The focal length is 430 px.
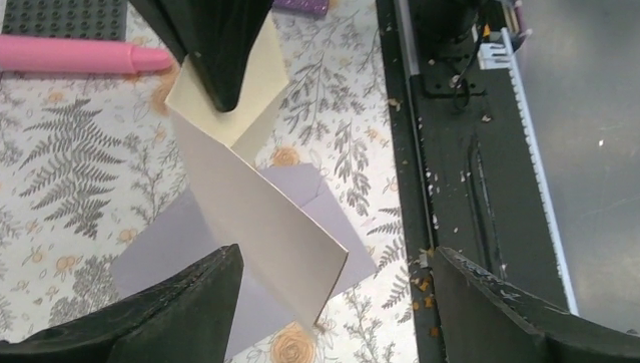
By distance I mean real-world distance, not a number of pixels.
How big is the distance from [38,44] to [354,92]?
0.33m

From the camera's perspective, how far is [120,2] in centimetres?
51.0

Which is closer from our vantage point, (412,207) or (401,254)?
(401,254)

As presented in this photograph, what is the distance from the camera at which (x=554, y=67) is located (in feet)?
1.66

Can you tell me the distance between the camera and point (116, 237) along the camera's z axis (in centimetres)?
41.5

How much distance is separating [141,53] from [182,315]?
1.419 feet

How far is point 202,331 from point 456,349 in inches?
2.70

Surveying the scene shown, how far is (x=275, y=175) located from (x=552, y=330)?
0.38 meters

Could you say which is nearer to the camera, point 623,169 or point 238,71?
point 238,71

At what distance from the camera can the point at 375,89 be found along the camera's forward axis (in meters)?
0.49

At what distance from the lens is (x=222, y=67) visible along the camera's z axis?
0.648 feet

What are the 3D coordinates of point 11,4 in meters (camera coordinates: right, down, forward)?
(-0.345, -0.197, 0.505)

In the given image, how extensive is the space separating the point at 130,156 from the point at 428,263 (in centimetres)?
32.1

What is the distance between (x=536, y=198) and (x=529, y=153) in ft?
0.17

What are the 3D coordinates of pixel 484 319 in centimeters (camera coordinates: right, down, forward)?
(3.7, 3.1, 9.3)

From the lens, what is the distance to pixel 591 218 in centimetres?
43.3

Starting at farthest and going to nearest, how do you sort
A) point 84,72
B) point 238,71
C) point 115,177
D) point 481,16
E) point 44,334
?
point 481,16 → point 84,72 → point 115,177 → point 238,71 → point 44,334

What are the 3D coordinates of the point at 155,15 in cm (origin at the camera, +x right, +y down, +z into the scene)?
(-6.4, -6.5, 17.4)

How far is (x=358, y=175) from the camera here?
1.465 feet

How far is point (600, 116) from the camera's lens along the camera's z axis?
48.1cm

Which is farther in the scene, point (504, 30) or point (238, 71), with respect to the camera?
point (504, 30)

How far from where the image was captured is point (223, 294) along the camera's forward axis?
129 millimetres

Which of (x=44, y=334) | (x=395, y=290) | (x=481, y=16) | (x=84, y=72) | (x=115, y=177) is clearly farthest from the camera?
(x=481, y=16)
